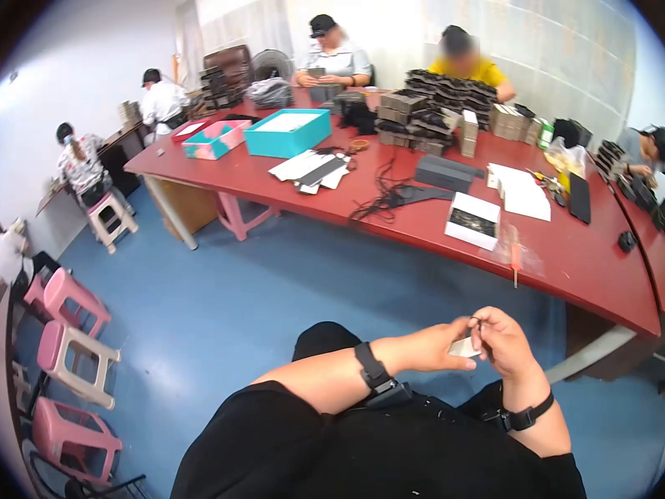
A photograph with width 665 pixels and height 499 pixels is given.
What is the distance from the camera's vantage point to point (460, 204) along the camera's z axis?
45.9cm

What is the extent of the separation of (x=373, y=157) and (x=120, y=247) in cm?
195.7

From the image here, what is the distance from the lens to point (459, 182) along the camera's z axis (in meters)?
0.516

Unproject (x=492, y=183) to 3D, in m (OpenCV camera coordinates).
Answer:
(0.384, -0.163, 0.515)

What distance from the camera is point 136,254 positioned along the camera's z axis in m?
1.466

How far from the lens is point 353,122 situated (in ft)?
2.645

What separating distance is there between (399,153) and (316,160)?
8.88 inches

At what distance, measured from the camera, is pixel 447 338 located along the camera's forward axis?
0.335 meters

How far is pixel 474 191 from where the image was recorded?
0.503m

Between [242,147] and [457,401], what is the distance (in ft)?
4.010

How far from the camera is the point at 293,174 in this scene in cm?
56.5

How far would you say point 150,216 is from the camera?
1.750 m

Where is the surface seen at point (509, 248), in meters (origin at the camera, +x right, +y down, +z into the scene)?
(0.324, -0.006, 0.389)

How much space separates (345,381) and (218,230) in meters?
1.575

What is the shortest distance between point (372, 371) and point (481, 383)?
0.893 meters

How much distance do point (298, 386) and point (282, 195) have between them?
0.394 metres

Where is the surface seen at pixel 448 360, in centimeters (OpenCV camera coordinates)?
(17.3, 16.3, 32.6)

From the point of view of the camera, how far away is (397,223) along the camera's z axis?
45.6 cm
